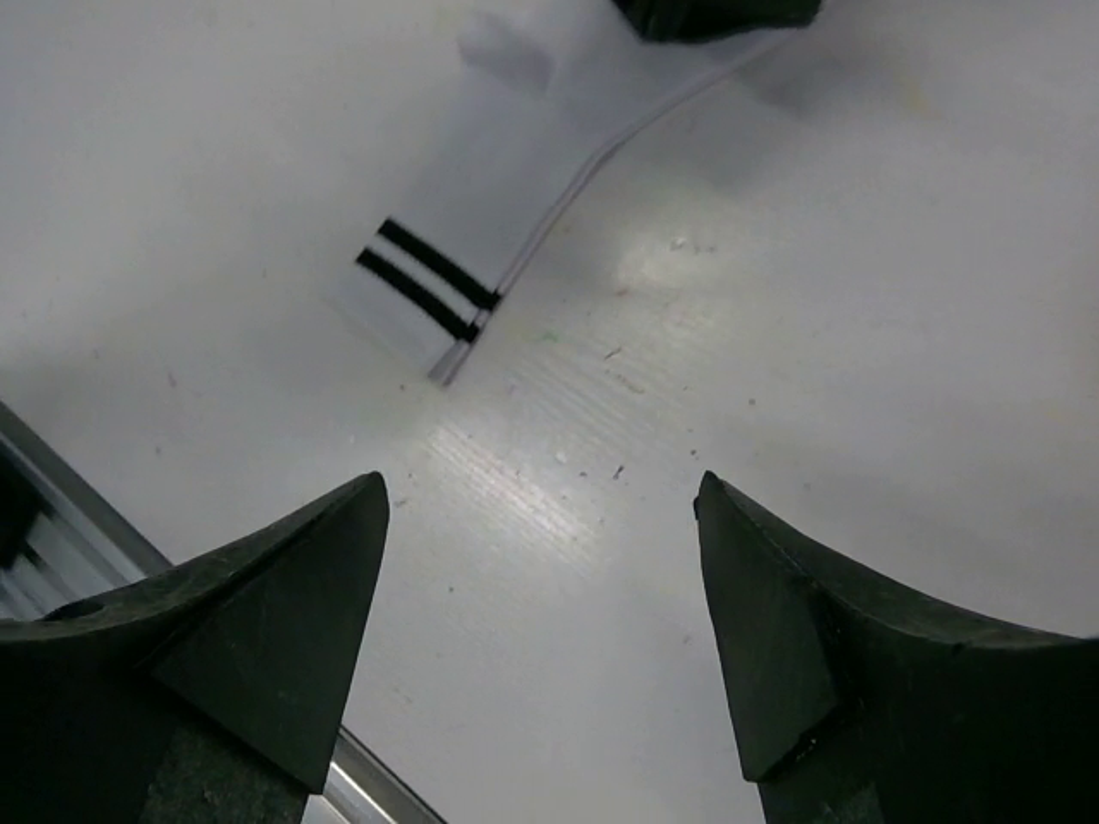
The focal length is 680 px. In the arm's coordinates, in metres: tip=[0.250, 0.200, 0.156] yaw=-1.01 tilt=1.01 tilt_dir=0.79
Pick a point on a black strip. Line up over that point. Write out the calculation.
Black strip: pixel (395, 232)
Going straight down, the gripper lands at: (674, 484)
Error right in the picture: about -0.142 m
Error up in the picture: about 0.128 m
Picture right, in the arm's axes = (cos(yaw), sin(yaw)) = (cos(-1.01), sin(-1.01)) = (0.532, -0.847)
Picture up, in the arm's axes = (-sin(yaw), cos(yaw)) = (0.847, 0.532)
Move = error right * picture right + error up * picture up = -0.142 * (0.532, -0.847) + 0.128 * (0.847, 0.532) = (0.033, 0.188) m
New position = tip + move = (0.250, 0.200) + (0.033, 0.188) = (0.283, 0.388) m
Length of the move = sqrt(0.033^2 + 0.188^2) = 0.191 m
Already lined up (within 0.02 m)? 0.191 >= 0.02, so no
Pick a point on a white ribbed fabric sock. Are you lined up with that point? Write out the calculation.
White ribbed fabric sock: pixel (558, 84)
Going straight down, the gripper lands at: (674, 484)
Error right in the picture: about -0.053 m
Error up in the picture: about 0.192 m
Picture right, in the arm's axes = (cos(yaw), sin(yaw)) = (cos(-1.01), sin(-1.01)) = (0.532, -0.847)
Picture up, in the arm's axes = (-sin(yaw), cos(yaw)) = (0.847, 0.532)
Move = error right * picture right + error up * picture up = -0.053 * (0.532, -0.847) + 0.192 * (0.847, 0.532) = (0.134, 0.147) m
New position = tip + move = (0.250, 0.200) + (0.134, 0.147) = (0.384, 0.347) m
Length of the move = sqrt(0.134^2 + 0.147^2) = 0.199 m
Lined up (within 0.02 m)? 0.199 >= 0.02, so no
